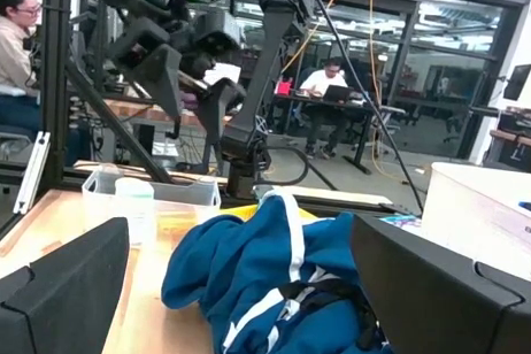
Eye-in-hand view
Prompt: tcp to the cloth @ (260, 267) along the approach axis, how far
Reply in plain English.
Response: Something like 182 mm.

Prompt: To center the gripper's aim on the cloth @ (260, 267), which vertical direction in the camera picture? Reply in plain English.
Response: Should be down.

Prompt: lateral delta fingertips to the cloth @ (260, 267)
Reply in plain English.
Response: 29 mm to the right or so.

